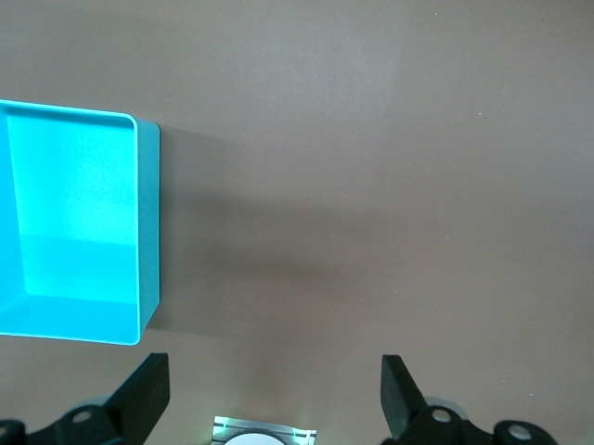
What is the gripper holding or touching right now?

Nothing

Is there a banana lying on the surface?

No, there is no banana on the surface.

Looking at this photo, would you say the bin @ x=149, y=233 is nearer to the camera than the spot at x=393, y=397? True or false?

False

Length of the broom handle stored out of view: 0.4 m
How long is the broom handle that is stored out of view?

The broom handle is 0.4 m long.

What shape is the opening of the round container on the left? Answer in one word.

Rectangular

